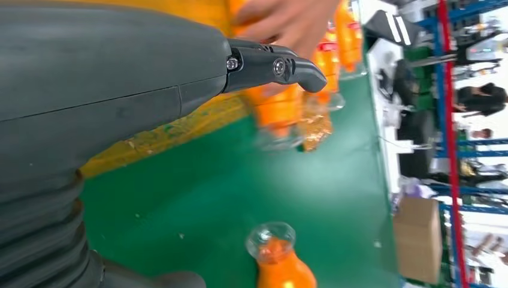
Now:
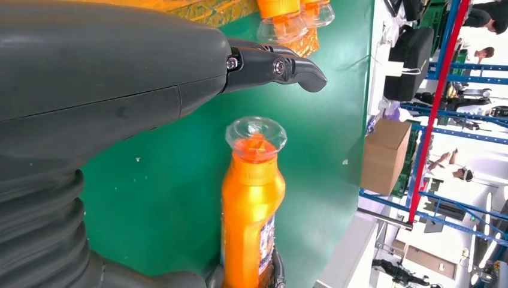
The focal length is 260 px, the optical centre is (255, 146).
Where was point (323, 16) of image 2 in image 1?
[334, 102]
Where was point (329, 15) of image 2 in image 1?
[340, 101]
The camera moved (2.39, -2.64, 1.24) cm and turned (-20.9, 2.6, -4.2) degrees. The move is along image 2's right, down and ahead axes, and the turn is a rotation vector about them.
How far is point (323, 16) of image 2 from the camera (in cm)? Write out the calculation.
Same point in image 1: (334, 102)
Lens distortion: small
With the camera's turn undone = (334, 102) rotated by (20.9, -2.6, 4.2) degrees = (338, 1)
Disparity in x = 338 − 323 = 15 px
Pixels from centre = 338 − 255 = 83 px
Depth = (focal length × move right − pixels from centre × move ahead) ÷ disparity = (260 × 2.39 − 83 × 1.24) ÷ 15 = (621.4 − 102.92) ÷ 15 = 518.48 ÷ 15 = 34.6 cm
